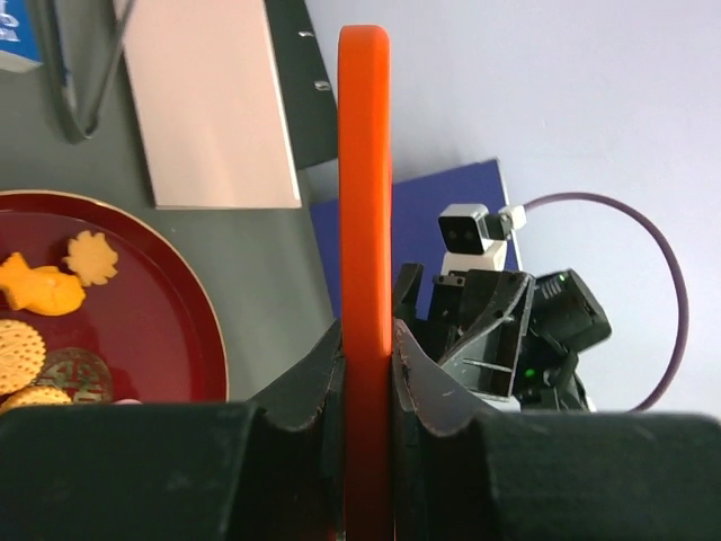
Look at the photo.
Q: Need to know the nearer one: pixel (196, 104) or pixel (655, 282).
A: Pixel (196, 104).
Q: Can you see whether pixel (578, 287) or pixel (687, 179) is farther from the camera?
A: Pixel (687, 179).
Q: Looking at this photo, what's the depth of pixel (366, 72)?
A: 3.8 inches.
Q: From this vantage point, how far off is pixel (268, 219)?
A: 24.8 inches.
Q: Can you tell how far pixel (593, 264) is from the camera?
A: 28.3 inches.
